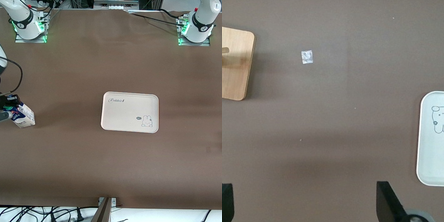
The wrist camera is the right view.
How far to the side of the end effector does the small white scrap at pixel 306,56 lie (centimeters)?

left by 2.6 cm

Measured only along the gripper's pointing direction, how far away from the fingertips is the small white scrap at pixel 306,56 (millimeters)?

approximately 407 mm

